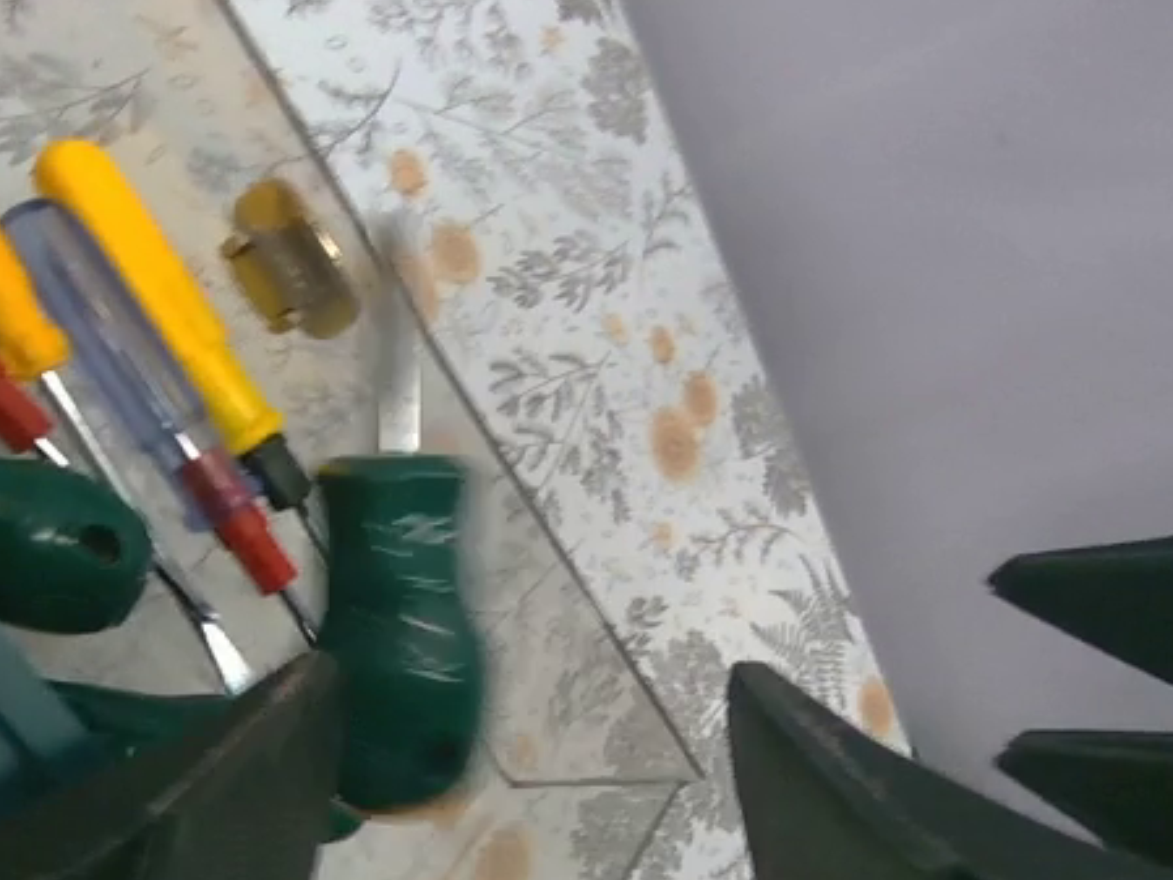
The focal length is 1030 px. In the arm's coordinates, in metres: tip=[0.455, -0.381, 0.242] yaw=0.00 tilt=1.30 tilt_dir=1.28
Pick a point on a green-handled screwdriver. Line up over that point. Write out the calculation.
Green-handled screwdriver: at (398, 633)
Going straight down, the gripper lands at: (7, 771)
Offset right in the image ~ -0.016 m (measured in the arm's xy plane; from this camera angle, the point appears right of the landing spot)
Offset up in the image ~ 0.006 m
Image right, in the arm's axes = (cos(yaw), sin(yaw)) = (cos(0.00), sin(0.00)) = (1.000, 0.000)
Image up, in the arm's axes = (-sin(yaw), cos(yaw)) = (0.000, 1.000)
Move = offset right * image right + offset up * image up = -0.016 * (1.000, 0.000) + 0.006 * (0.000, 1.000) = (-0.016, 0.006) m
New position = tip + move = (0.455, -0.381) + (-0.016, 0.006) = (0.439, -0.375) m
Length of the move = sqrt((-0.016)**2 + 0.006**2) = 0.017 m
Lined up to begin with (within 0.02 m)? 0.017 < 0.02, so yes
